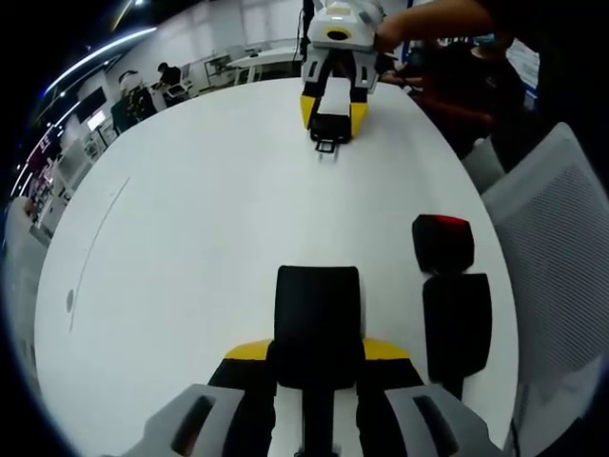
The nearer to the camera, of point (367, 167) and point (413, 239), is point (413, 239).
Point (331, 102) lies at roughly 314 millimeters from the camera.
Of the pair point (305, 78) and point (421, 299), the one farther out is point (305, 78).
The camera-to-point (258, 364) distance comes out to 77 millimeters.
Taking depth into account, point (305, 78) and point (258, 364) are 295 millimeters apart.
